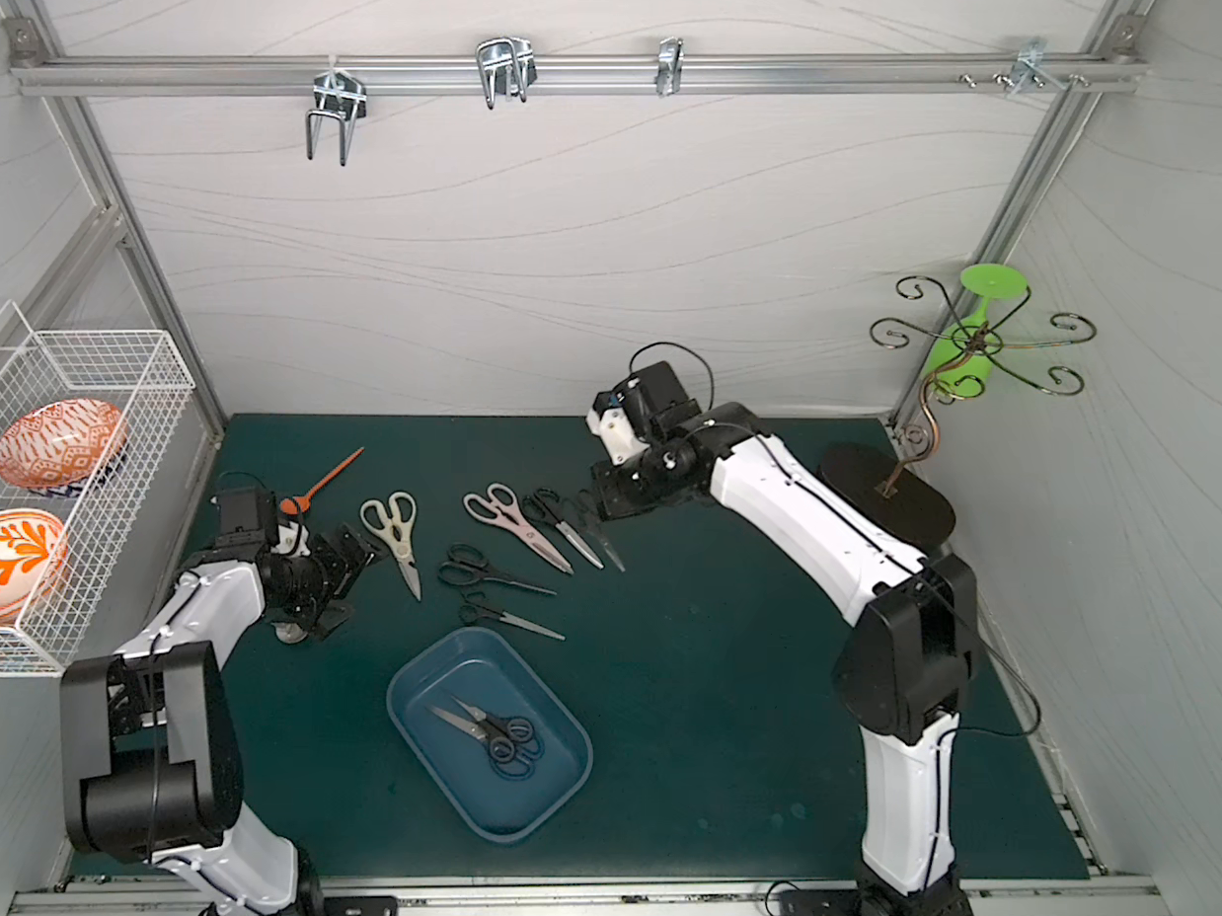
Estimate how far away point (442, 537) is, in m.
1.085
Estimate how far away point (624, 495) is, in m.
0.810
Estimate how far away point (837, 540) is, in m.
0.562
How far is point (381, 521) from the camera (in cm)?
109.4
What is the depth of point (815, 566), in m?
0.578
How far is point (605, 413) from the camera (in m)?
0.827
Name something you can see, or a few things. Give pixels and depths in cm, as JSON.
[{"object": "blue plastic storage box", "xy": [476, 666], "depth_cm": 94.2}, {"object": "blue handled scissors", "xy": [525, 759], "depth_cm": 86.1}, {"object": "cream handled kitchen scissors", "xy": [394, 518], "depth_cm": 109.5}, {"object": "black handled large scissors", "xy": [499, 735], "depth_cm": 87.3}, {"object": "pink grey handled scissors", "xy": [497, 504], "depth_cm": 111.7}, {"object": "orange plastic spoon", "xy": [304, 503], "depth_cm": 111.3}]
